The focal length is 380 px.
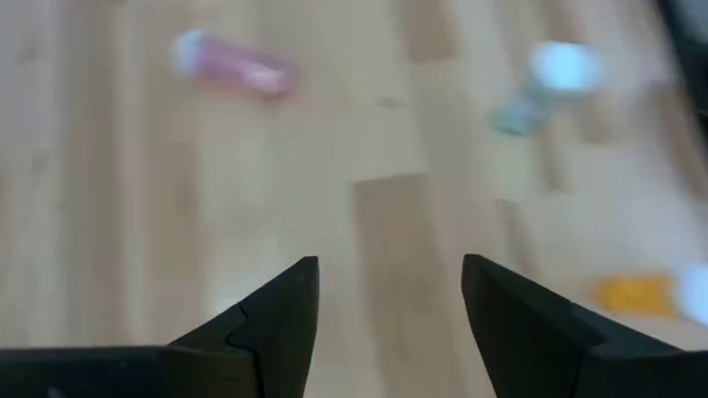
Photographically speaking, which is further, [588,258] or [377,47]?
[377,47]

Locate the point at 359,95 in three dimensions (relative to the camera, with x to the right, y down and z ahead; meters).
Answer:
(0.004, -0.066, 0.246)

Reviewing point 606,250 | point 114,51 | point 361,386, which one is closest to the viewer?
point 361,386

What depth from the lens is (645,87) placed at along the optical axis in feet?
0.83

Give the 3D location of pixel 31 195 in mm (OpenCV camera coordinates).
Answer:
(-193, -2, 226)

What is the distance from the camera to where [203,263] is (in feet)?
0.72

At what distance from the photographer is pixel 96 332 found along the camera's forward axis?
0.21 meters

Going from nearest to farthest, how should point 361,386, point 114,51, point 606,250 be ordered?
point 361,386
point 606,250
point 114,51

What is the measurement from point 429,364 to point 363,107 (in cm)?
15.9

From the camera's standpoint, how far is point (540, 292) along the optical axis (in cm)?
7.9

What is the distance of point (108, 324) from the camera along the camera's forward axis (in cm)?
21.0

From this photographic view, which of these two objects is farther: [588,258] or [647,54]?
[647,54]

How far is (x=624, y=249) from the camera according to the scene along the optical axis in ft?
0.74

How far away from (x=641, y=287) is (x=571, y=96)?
0.10 m

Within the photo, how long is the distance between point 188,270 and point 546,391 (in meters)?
0.20

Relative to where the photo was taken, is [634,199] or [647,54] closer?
[634,199]

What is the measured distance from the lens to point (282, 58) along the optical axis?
0.25 meters

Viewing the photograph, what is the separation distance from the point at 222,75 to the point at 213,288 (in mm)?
134

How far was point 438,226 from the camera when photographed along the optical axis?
22.8cm

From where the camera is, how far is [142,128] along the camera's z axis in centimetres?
23.7

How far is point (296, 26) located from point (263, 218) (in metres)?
0.13

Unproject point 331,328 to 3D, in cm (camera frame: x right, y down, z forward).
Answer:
(-1.3, 7.3, 21.3)

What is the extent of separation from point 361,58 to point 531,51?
0.12 m
